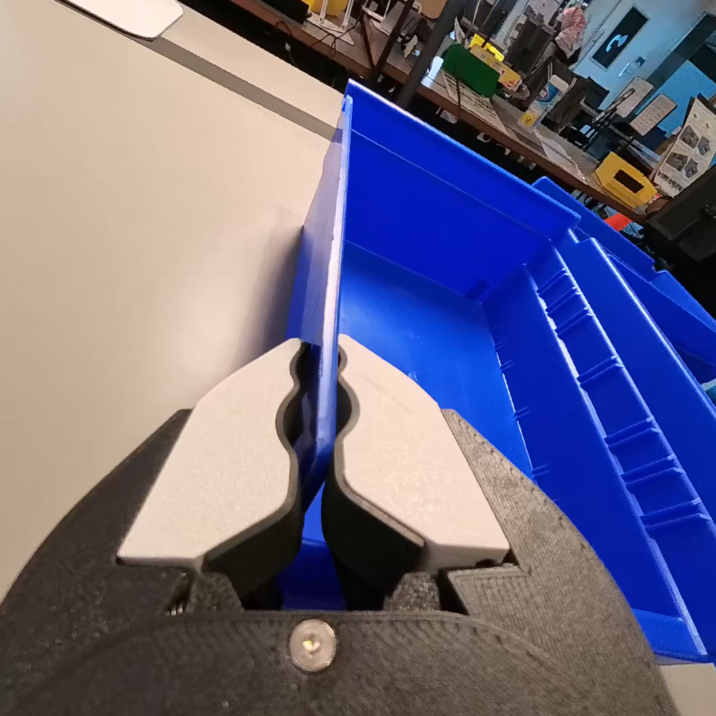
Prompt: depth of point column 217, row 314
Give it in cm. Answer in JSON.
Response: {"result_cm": 22.8}

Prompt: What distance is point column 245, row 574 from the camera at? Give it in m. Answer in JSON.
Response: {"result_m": 0.067}

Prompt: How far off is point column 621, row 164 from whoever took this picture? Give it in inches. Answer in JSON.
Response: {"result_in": 81.7}

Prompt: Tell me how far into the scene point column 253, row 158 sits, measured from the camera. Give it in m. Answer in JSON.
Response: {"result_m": 0.357}

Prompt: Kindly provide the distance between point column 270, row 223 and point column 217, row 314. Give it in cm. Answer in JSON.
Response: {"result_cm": 11.4}

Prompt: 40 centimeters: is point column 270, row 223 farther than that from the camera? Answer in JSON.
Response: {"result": false}

